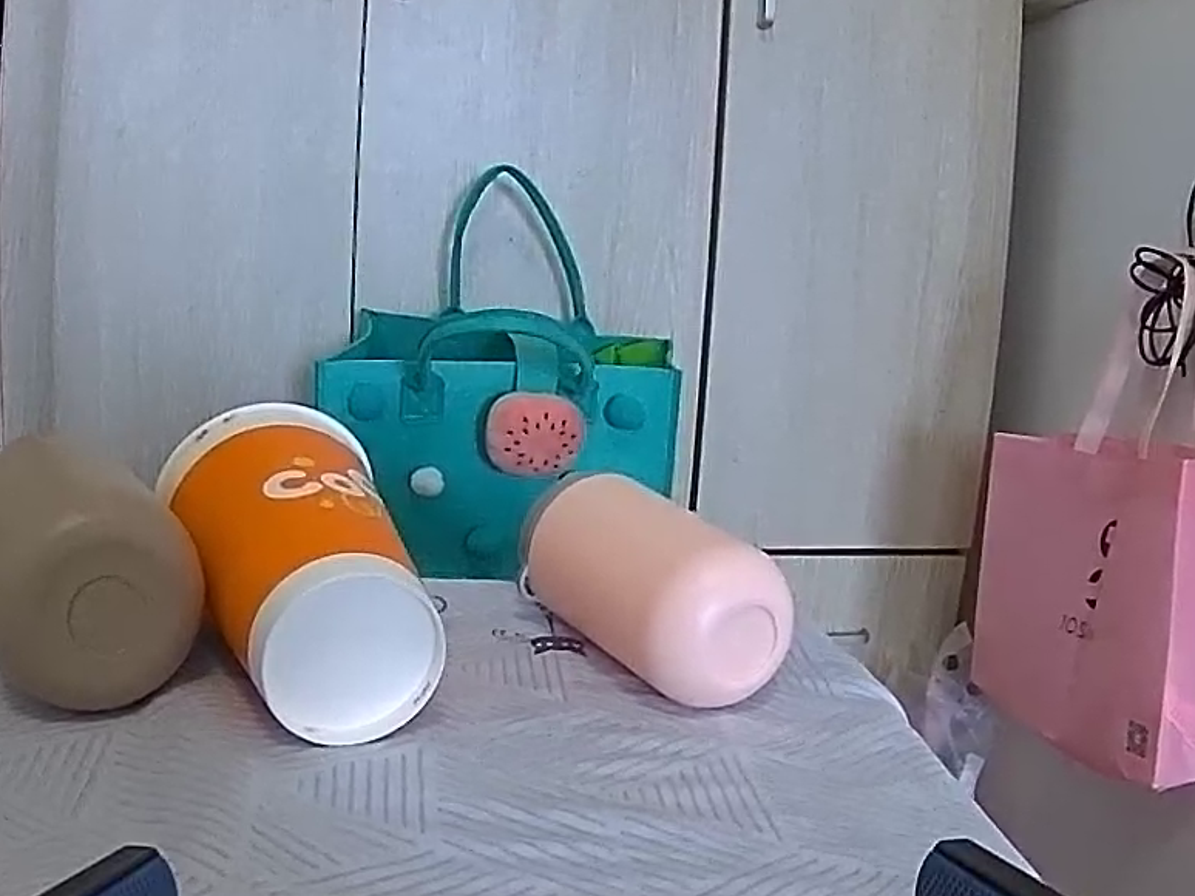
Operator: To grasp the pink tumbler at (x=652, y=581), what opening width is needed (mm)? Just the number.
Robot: 58
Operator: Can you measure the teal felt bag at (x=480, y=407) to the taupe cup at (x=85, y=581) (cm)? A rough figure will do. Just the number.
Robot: 60
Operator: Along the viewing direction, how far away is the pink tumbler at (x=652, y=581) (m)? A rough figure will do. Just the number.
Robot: 0.39
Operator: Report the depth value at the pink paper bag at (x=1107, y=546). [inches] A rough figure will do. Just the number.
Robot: 36
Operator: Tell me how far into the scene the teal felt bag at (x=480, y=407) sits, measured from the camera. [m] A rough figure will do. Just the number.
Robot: 0.91
